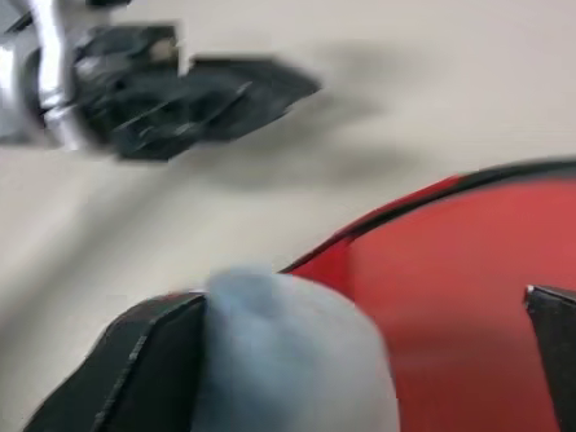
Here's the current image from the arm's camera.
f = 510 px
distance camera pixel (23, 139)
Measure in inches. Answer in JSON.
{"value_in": 11.5}
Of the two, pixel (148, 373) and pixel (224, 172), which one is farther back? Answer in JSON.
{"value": "pixel (224, 172)"}
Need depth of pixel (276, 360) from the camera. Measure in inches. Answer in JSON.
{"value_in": 3.4}
